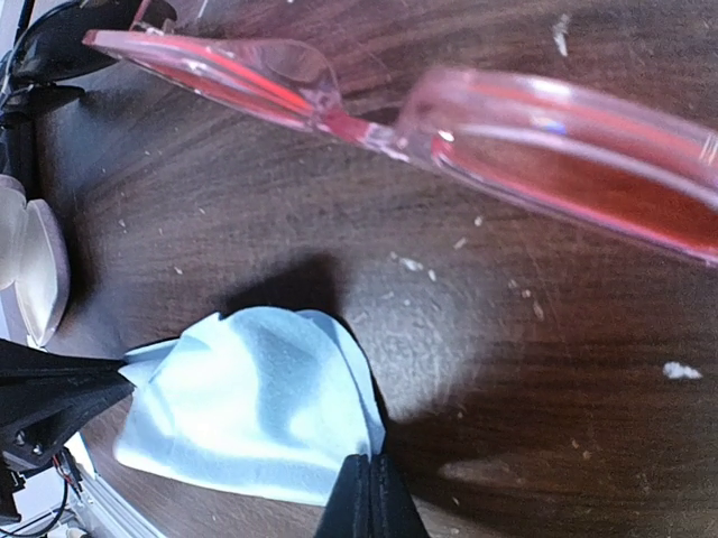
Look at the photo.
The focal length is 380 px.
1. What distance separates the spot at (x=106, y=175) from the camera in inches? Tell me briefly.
Looks like 5.5 inches.
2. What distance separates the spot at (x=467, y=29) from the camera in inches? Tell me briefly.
Looks like 2.5 inches.
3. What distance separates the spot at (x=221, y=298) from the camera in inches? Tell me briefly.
Looks like 4.4 inches.
